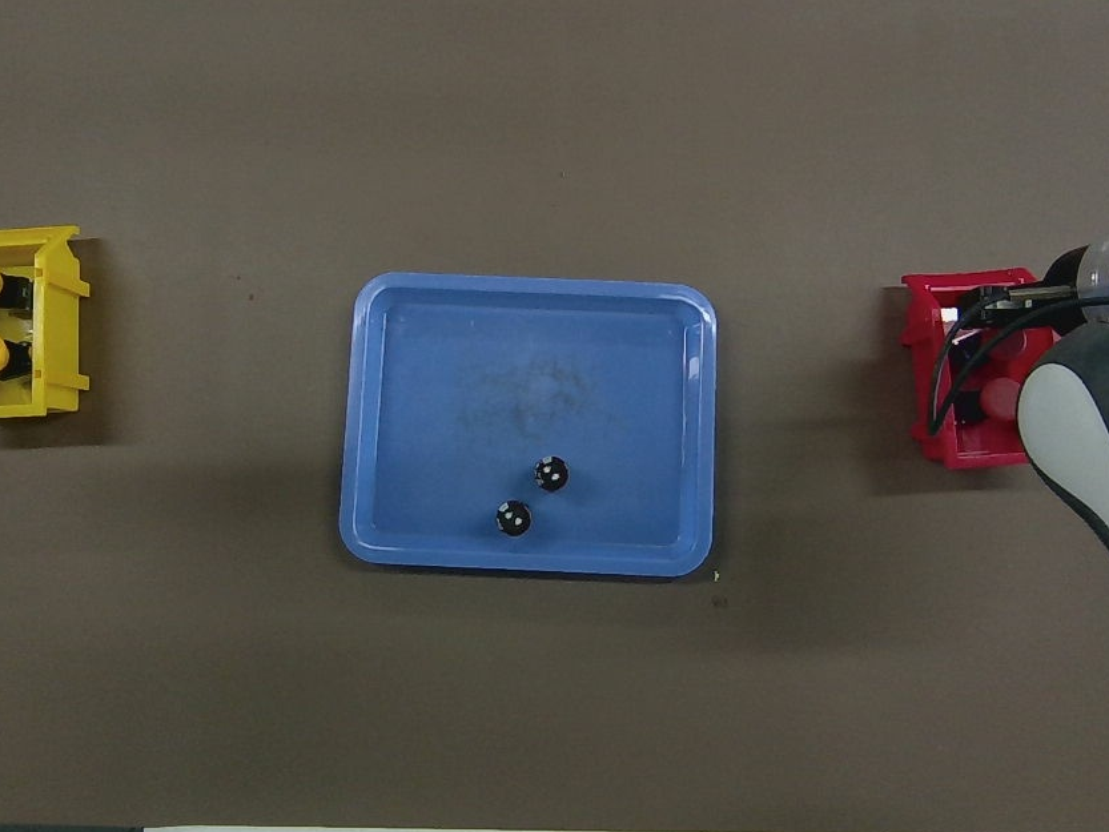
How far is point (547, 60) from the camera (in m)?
0.895
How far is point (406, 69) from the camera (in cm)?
89.2
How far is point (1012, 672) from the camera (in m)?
0.820
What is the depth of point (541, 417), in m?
0.849
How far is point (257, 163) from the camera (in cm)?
88.3
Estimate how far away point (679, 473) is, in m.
0.845
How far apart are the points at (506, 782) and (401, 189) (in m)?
0.557
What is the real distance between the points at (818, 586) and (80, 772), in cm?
68.3
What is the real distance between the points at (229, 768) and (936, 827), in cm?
63.2
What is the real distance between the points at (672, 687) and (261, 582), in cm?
38.8
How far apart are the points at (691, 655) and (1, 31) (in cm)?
89.5
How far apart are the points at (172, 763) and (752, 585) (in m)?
0.546
